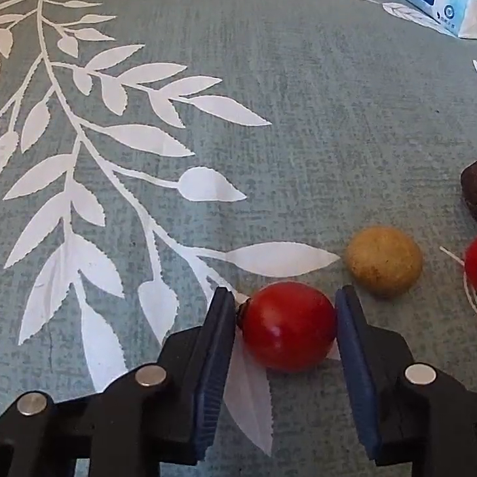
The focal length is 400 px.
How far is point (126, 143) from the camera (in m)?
0.176
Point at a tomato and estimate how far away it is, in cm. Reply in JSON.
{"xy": [288, 326], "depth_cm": 11.0}
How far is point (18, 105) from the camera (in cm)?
17.9
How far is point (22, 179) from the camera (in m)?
0.152
